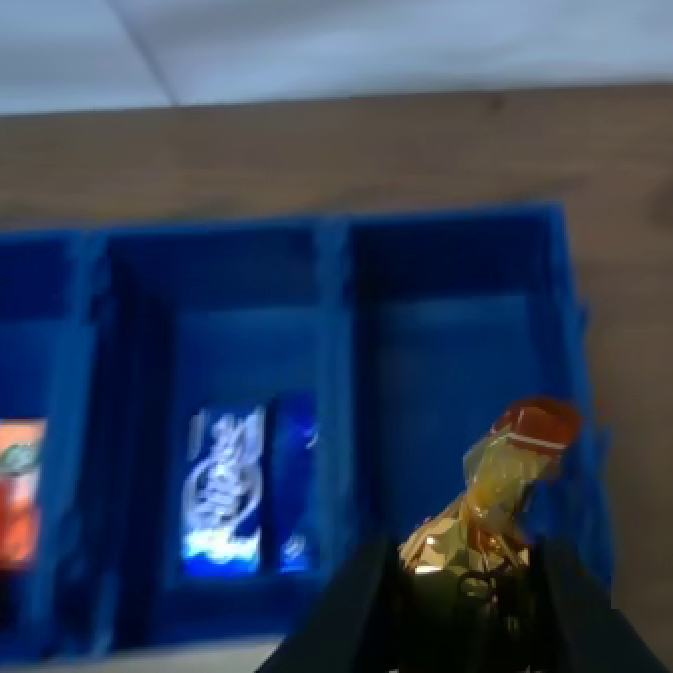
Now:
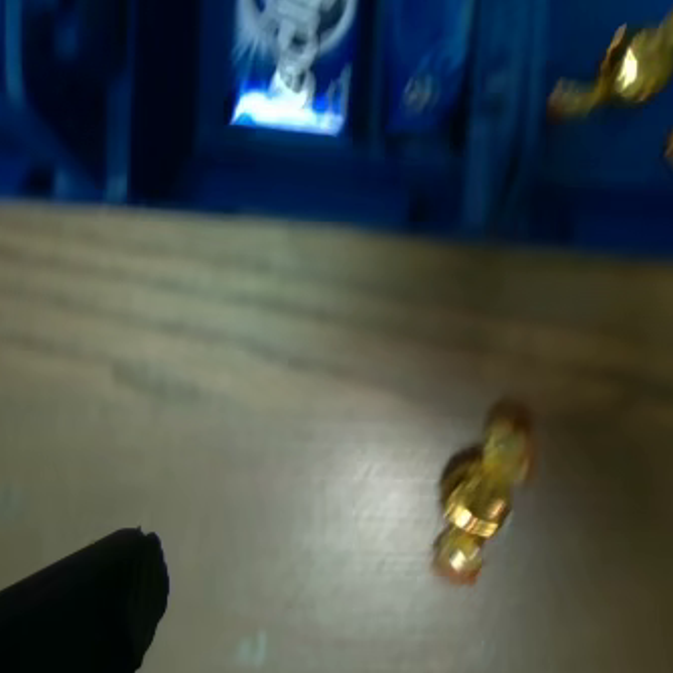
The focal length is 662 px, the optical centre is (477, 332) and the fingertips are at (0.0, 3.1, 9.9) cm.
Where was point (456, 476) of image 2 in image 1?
out of view
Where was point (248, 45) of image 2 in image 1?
[191, 526]
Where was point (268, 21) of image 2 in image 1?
[205, 508]
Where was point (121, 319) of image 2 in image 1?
out of view
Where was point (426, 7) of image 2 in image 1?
[297, 492]
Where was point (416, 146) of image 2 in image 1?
[302, 574]
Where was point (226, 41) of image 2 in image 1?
[177, 525]
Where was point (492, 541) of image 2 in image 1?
out of view
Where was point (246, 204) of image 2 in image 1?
[193, 633]
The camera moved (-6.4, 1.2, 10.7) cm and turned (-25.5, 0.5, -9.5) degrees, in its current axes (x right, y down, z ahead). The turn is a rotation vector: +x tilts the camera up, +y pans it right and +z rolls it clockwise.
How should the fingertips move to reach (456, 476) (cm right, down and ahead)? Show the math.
Same point in image 1: out of view, so can't triangulate
Depth ~ 22.2 cm
Right of the camera = (x - centre x) * depth / focal length = (456 - 477) * 22.2 / 662 = -0.7 cm
Down from the camera = (y - centre y) * depth / focal length = (476 - 332) * 22.2 / 662 = 4.8 cm
Offset = (right, down, depth) - fingertips = (-0.7, 4.8, 22.2) - (0.0, 3.1, 9.9) = (-0.7, 1.7, 12.3) cm
Is that point where the fingertips would close? no
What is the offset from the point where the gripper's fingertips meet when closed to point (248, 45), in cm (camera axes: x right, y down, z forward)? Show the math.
Same point in image 1: (191, 526)
Lens distortion: small
With the camera's turn undone = (191, 526) rotated by (25.5, -0.5, 9.5) degrees = (185, 177)
Parallax in y = 177 - 45 = 132 px
Pixels from centre = 177 - 332 = -155 px
Depth = (focal length * move down - pixels from centre * move ahead) / parallax = (662 * 1.2 - (-155) * 10.7) / 132 = (794.4 - (-1658.5)) / 132 = 2452.9 / 132 = 18.6 cm
Right of the camera ~ -6.5 cm
Down from the camera ~ -8.2 cm
Offset = (right, down, depth) - fingertips = (-6.5, -8.2, 18.6) - (0.0, 3.1, 9.9) = (-6.5, -11.3, 8.7) cm
Is that point where the fingertips would close? no
